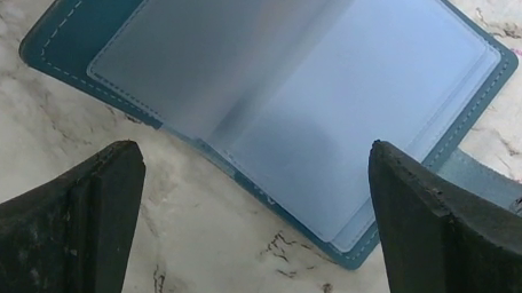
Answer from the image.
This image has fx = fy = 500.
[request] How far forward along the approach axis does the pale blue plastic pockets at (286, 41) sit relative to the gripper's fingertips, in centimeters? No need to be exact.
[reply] 5 cm forward.
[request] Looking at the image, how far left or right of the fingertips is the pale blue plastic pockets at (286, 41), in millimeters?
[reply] Just about 11 mm right.
